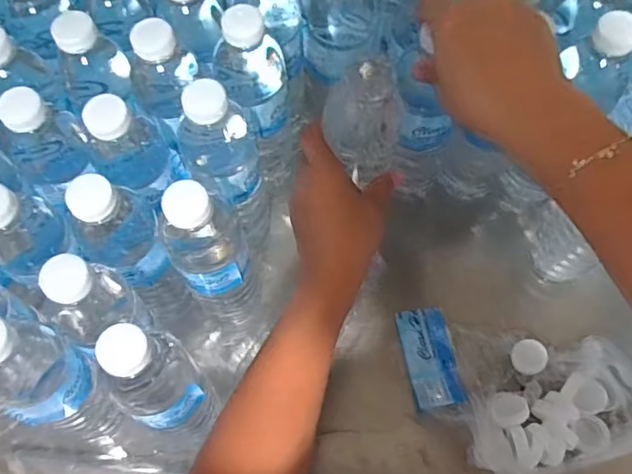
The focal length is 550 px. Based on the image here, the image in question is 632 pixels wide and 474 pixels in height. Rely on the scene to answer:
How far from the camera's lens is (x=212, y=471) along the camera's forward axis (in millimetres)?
335

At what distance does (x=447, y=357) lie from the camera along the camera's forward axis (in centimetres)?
51.8

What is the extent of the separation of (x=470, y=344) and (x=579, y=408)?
0.11 m

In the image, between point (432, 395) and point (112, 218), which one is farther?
point (432, 395)

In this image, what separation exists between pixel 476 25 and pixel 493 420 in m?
0.32

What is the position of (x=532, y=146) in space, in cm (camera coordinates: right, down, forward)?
(12.3, -5.0, 32.7)

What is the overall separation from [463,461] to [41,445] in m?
0.38

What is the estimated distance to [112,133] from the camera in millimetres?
391

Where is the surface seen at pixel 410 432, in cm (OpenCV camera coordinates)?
(8.6, 17.8, 49.2)

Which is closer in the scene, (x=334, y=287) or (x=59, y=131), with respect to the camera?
(x=334, y=287)

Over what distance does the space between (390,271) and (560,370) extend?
324 millimetres

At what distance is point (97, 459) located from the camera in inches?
18.96

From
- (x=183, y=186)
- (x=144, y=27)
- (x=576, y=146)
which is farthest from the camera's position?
(x=144, y=27)

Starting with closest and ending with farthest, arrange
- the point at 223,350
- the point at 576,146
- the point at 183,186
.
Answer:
the point at 576,146 < the point at 183,186 < the point at 223,350

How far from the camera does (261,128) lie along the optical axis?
0.48 m

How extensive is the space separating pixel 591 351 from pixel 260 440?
0.34m

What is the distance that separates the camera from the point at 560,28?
57.9cm

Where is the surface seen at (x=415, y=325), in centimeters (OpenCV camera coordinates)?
(9.6, 8.7, 53.4)

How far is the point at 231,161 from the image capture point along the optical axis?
0.47 metres

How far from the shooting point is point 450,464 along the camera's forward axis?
1.574 feet

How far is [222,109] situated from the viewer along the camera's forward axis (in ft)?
1.29

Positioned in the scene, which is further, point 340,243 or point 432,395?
point 432,395

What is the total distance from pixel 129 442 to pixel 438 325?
0.31 metres
